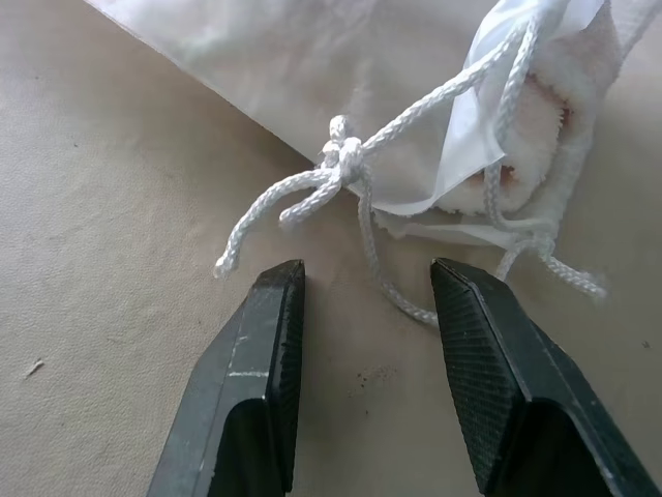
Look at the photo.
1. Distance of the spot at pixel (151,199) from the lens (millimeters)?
The camera is 104 millimeters from the spot at pixel (151,199).
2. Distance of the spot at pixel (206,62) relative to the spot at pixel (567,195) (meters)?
Estimated: 0.097 meters.
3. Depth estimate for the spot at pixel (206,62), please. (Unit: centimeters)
Around 9.2 centimeters.
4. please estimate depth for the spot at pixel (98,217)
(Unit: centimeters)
The depth is 9.9 centimeters.
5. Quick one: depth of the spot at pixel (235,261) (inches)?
About 3.7 inches.
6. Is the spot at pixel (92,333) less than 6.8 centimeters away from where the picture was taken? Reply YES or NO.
NO
